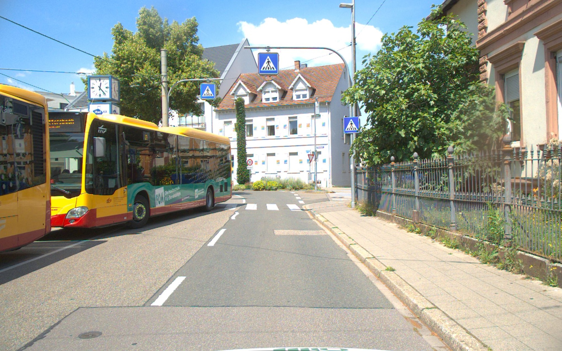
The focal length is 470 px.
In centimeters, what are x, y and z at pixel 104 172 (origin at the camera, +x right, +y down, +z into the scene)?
(-468, -1, 1218)

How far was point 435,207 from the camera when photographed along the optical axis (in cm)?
983

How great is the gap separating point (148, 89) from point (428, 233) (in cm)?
2193

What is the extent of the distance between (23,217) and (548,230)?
333 inches

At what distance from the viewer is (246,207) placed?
21.3 metres

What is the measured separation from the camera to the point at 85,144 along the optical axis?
10969 mm

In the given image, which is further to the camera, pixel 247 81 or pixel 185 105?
pixel 247 81

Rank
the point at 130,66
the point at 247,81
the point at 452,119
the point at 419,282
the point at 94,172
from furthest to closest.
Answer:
the point at 247,81
the point at 130,66
the point at 452,119
the point at 94,172
the point at 419,282

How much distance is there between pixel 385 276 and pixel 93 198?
287 inches

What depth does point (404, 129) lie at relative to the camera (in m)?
13.0

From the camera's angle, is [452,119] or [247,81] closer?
[452,119]

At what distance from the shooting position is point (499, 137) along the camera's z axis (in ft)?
43.8

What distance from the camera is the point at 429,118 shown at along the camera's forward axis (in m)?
13.2

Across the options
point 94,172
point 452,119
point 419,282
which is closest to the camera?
point 419,282

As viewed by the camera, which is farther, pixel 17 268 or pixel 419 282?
pixel 17 268

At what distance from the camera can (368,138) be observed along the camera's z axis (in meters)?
14.2

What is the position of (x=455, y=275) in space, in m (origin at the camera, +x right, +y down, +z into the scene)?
(2.30, 1.33, 6.42)

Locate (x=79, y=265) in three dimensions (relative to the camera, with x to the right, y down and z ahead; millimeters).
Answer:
(-3443, 1483, 7909)

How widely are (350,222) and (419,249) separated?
521cm

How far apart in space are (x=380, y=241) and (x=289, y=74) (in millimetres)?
47105

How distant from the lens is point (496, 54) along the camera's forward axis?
13136 mm

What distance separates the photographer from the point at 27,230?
8524mm

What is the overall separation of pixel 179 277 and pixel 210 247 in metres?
2.73
